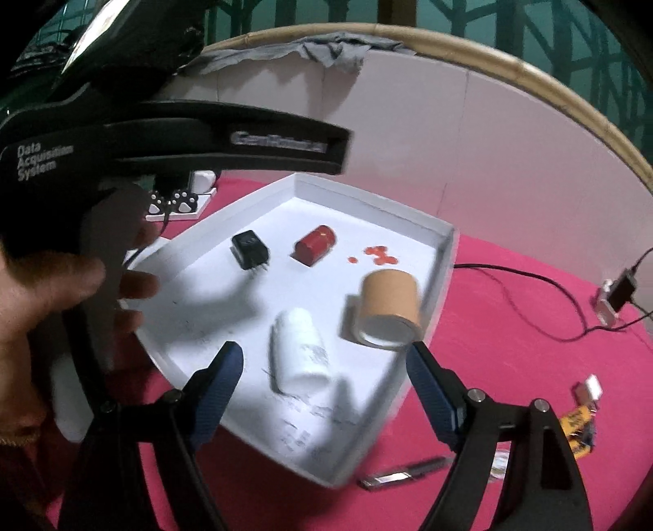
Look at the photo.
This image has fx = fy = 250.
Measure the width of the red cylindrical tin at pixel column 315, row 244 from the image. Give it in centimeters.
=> 2.9 centimeters
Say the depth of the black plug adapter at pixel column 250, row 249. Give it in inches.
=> 9.9 inches
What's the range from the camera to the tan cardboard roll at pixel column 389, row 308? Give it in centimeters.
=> 17.1 centimeters
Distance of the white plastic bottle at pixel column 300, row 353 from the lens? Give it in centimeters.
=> 15.5 centimeters
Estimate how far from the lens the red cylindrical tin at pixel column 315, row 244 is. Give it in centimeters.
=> 25.7 centimeters
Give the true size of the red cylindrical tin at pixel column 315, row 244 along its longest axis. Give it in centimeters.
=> 5.1 centimeters
